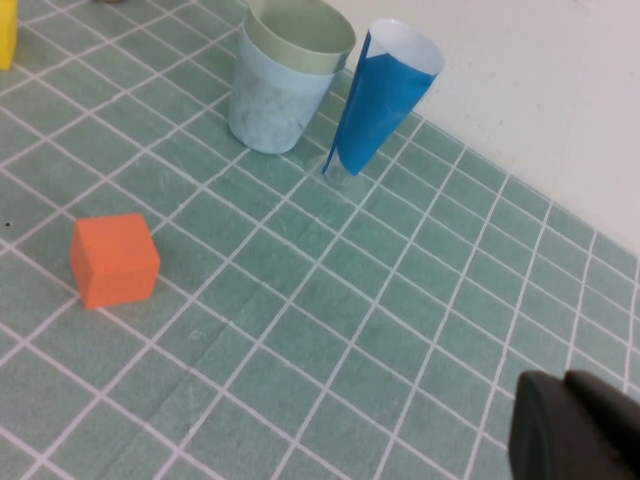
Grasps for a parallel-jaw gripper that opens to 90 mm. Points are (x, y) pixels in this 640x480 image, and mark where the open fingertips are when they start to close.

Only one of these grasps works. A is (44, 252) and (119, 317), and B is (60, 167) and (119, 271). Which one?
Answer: A

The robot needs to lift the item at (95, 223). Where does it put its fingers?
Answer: [[36, 280], [175, 265]]

